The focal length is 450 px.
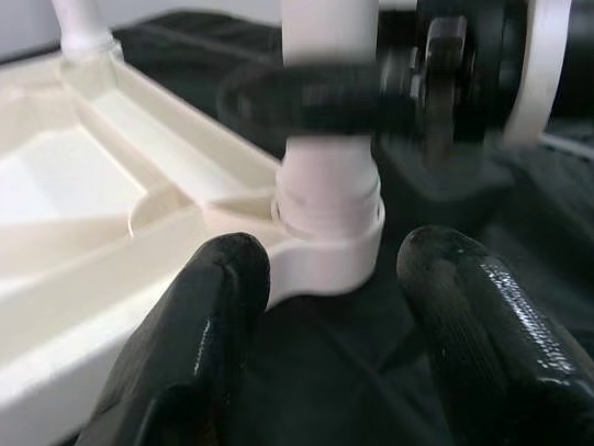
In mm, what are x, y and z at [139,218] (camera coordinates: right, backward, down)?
(-74, -213, -2)

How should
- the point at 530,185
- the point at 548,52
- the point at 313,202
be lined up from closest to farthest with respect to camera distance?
the point at 548,52, the point at 313,202, the point at 530,185

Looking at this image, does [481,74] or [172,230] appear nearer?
[481,74]

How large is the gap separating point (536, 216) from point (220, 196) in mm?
171

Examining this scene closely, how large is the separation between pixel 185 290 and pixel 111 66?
1.175 feet

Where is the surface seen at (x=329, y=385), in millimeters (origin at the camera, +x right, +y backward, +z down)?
(12, -164, 59)

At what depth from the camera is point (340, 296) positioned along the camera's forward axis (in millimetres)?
198

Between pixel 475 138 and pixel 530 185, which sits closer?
pixel 475 138

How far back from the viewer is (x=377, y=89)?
13.4 centimetres

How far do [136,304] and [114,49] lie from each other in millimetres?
291

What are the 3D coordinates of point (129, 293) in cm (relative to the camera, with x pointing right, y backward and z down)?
(-6.7, -18.0, 2.8)

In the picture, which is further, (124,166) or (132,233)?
(124,166)

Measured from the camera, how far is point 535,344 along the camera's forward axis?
5.9 cm

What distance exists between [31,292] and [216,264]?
4.84 inches

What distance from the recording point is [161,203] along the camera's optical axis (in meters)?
0.227

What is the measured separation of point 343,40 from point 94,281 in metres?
0.128

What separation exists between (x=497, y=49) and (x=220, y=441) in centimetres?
12.9

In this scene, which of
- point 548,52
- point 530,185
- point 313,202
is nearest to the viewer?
point 548,52

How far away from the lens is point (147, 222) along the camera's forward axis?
213mm

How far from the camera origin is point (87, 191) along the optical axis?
0.255m

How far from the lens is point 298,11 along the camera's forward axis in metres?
0.148

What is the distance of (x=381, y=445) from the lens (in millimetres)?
145

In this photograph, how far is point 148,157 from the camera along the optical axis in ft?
0.877
